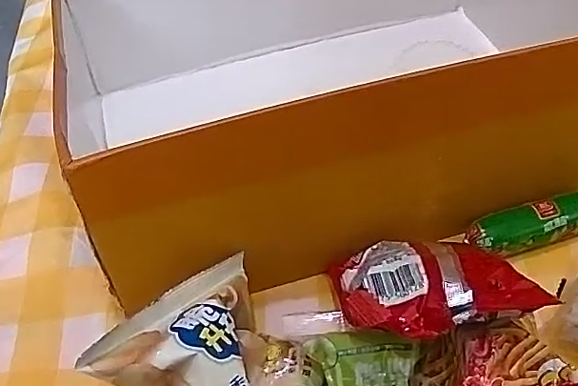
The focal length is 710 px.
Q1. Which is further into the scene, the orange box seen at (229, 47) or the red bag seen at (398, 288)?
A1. the orange box

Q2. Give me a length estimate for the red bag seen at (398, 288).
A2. 0.09 metres

